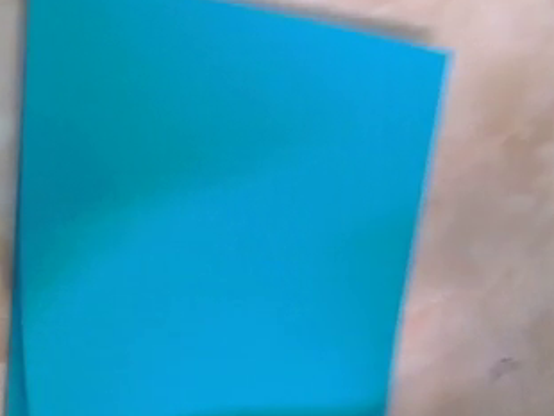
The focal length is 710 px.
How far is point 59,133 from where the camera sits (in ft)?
0.395

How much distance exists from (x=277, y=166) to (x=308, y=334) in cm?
4.0

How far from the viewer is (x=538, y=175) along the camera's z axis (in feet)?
0.668

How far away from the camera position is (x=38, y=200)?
0.120m

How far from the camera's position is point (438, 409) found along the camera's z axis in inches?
7.60

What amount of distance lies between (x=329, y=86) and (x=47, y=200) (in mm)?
64

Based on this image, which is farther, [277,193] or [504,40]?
[504,40]

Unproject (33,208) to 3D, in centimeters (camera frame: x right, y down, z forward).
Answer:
(-4.1, 0.0, 12.0)

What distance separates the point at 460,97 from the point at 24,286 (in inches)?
4.52

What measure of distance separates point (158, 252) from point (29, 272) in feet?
0.079

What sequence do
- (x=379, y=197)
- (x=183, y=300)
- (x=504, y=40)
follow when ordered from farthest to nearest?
1. (x=504, y=40)
2. (x=379, y=197)
3. (x=183, y=300)

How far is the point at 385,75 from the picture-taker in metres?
0.160

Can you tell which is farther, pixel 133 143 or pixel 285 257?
pixel 285 257

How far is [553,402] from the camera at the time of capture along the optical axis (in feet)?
0.748

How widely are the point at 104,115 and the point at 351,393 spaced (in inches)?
3.59

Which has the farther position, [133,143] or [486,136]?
[486,136]

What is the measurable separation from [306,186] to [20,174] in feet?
0.196

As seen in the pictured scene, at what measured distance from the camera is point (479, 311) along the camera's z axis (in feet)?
0.646

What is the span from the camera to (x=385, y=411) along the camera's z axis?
179mm

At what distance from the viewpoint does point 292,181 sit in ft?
0.491

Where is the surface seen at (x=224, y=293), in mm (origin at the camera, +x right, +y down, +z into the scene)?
(-11, 18, 144)

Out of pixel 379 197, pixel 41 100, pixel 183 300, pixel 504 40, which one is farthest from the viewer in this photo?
pixel 504 40

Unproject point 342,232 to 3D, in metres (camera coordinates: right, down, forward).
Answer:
(0.015, 0.006, 0.160)
